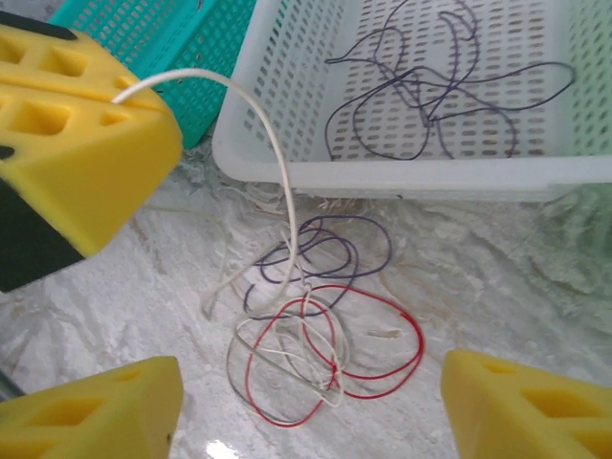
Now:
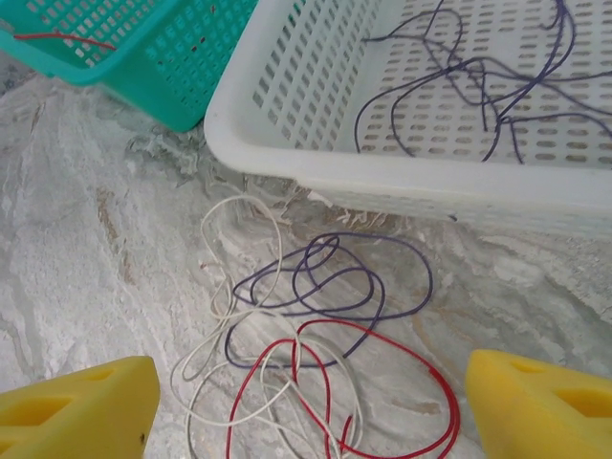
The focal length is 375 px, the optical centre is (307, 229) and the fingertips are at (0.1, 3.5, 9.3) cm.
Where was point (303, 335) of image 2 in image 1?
[300, 295]
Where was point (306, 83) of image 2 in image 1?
[285, 98]
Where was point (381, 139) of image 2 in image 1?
[347, 140]
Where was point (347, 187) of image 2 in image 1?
[326, 186]
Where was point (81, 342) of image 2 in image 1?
[132, 323]
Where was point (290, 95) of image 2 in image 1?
[274, 108]
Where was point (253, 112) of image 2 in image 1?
[246, 135]
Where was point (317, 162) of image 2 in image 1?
[302, 169]
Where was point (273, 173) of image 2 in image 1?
[268, 180]
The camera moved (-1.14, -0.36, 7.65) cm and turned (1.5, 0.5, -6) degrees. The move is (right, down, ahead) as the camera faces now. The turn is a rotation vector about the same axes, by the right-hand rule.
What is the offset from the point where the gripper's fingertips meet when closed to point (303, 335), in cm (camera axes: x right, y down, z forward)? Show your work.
In image 1: (300, 295)
Lens distortion: small
Without the rotation = (300, 295) rotated by (-1.5, -0.5, 6) degrees = (289, 304)
Parallax in y = 304 − 335 = -31 px
Pixels from centre = 304 − 229 = 75 px
Depth = (focal length × move down − pixels from centre × move ahead) ÷ parallax = (375 × (-0.36) − 75 × 7.65) ÷ (-31) = (-135 − 573.75) ÷ (-31) = -708.75 ÷ (-31) = 22.9 cm
Right of the camera = (x − centre x) × depth ÷ focal length = (303 − 307) × 22.9 ÷ 375 = -0.2 cm
Down from the camera = (y − centre y) × depth ÷ focal length = (335 − 229) × 22.9 ÷ 375 = 6.5 cm
Offset = (right, down, depth) − fingertips = (-0.2, 6.5, 22.9) − (0.1, 3.5, 9.3) = (-0.3, 3.0, 13.6) cm
Would the fingertips close on that exact spot? no
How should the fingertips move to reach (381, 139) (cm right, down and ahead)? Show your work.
In image 1: (347, 140)
Lens distortion: small
Without the rotation = (347, 140) rotated by (-1.5, -0.5, 6) degrees = (352, 155)
Parallax in x = 352 − 381 = -29 px
Pixels from centre = 352 − 307 = 45 px
Depth = (focal length × move right − pixels from centre × move ahead) ÷ parallax = (375 × (-1.14) − 45 × 7.65) ÷ (-29) = (-427.5 − 344.25) ÷ (-29) = -771.75 ÷ (-29) = 26.6 cm
Right of the camera = (x − centre x) × depth ÷ focal length = (381 − 307) × 26.6 ÷ 375 = 5.2 cm
Down from the camera = (y − centre y) × depth ÷ focal length = (139 − 229) × 26.6 ÷ 375 = -6.4 cm
Offset = (right, down, depth) − fingertips = (5.2, -6.4, 26.6) − (0.1, 3.5, 9.3) = (5.1, -9.9, 17.3) cm
Would the fingertips close on that exact spot? no
